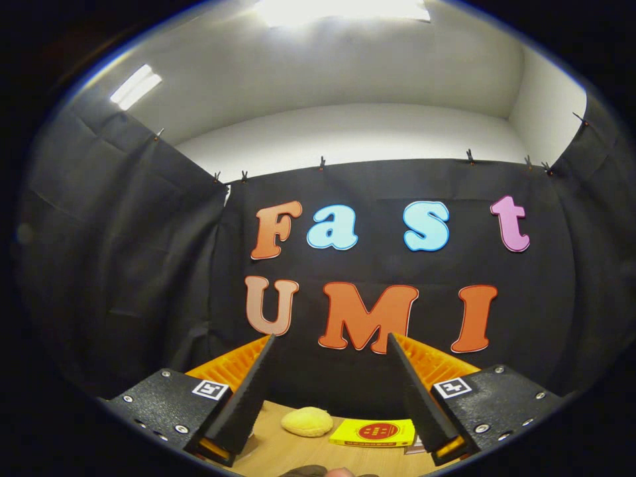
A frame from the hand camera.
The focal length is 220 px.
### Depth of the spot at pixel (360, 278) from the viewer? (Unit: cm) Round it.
81

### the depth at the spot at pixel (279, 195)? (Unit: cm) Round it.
120

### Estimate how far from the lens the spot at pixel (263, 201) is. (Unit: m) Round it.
1.24

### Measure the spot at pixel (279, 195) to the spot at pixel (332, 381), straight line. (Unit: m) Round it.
1.10

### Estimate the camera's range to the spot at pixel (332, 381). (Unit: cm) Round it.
69

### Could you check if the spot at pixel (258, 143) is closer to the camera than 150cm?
No

